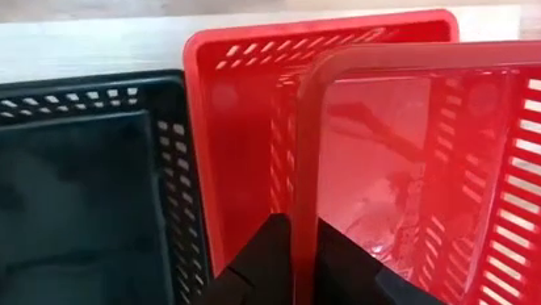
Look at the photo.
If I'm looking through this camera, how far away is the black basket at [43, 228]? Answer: Somewhere near 0.186 metres.
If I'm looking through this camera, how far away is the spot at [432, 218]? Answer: Somewhere near 0.171 metres.
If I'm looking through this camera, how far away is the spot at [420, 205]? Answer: Somewhere near 0.170 metres.
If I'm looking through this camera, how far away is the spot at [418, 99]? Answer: Somewhere near 0.158 metres.
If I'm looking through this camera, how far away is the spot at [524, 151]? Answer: Somewhere near 0.156 metres.
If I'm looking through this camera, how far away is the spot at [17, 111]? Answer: Somewhere near 0.158 metres.
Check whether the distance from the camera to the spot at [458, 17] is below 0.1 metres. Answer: Nope.
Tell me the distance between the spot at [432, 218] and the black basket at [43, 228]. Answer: Looks like 0.167 metres.
